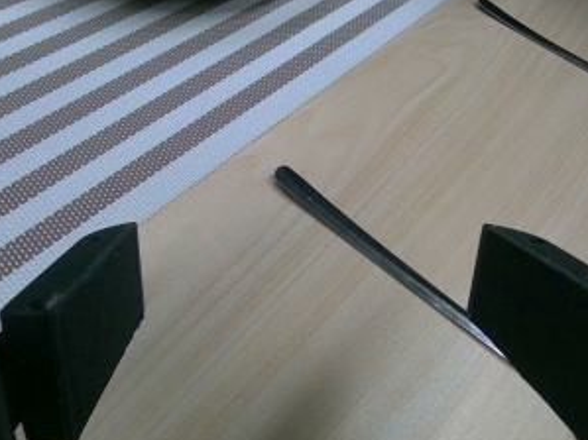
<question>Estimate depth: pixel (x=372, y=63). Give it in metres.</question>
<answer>About 0.229 m from the camera.</answer>
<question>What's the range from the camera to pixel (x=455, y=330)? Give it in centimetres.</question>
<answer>15.8 cm, roughly.</answer>
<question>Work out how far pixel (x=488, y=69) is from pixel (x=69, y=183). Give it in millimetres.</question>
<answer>Close to 222 mm.</answer>
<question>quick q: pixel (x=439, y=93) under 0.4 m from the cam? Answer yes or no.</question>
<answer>yes</answer>
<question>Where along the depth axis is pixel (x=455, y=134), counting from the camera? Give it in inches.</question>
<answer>Approximately 8.3 in.</answer>
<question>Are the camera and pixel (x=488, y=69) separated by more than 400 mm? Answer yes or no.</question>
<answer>no</answer>
